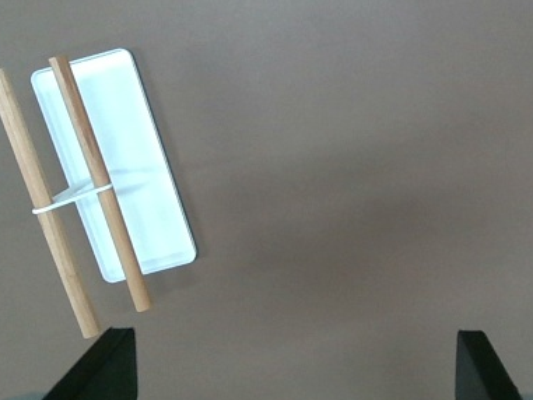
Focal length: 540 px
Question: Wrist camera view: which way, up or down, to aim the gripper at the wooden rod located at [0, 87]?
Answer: up

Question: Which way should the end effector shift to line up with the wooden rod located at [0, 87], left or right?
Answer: left

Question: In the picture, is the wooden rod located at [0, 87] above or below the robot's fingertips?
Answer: above

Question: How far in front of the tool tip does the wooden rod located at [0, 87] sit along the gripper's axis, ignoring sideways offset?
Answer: approximately 10.8 inches

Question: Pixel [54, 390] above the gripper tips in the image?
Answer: no

